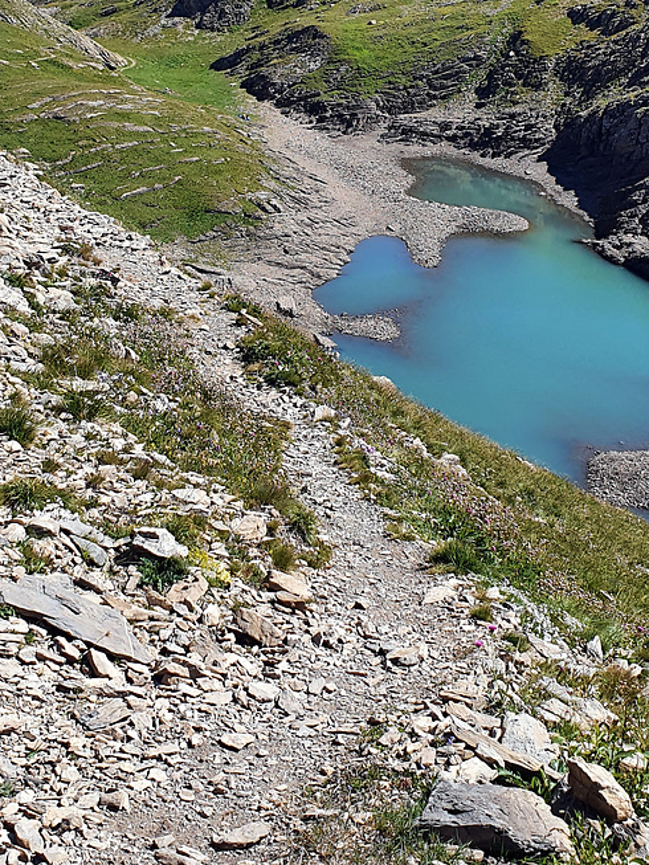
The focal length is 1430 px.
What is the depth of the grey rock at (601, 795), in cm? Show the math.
Opposite edges: (568, 763), (633, 816)
Physical span ≈ 20.6 cm
Span in pixels = √((633 − 568)² + (816 − 763)²) = 84 px
Distance from the camera = focal length × physical span / span in pixels = 1430 × 20.6 / 84 = 350.7 cm
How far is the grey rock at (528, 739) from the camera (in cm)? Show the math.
Opposite edges: (502, 728), (556, 753)
Physical span ≈ 15.9 cm
Span in pixels = √((556 − 502)² + (753 − 728)²) = 60 px
Distance from the camera = focal length × physical span / span in pixels = 1430 × 15.9 / 60 = 378.9 cm
